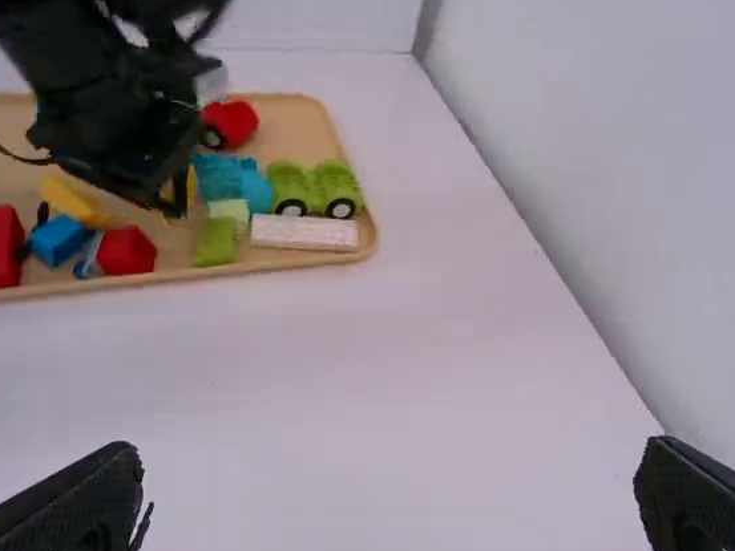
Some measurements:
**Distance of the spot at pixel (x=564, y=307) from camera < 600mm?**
Yes

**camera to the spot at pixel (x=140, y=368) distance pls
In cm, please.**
38.3cm

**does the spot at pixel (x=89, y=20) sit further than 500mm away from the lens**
No

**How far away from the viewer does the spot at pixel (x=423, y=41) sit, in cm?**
78.2cm

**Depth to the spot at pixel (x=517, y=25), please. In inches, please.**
22.9in

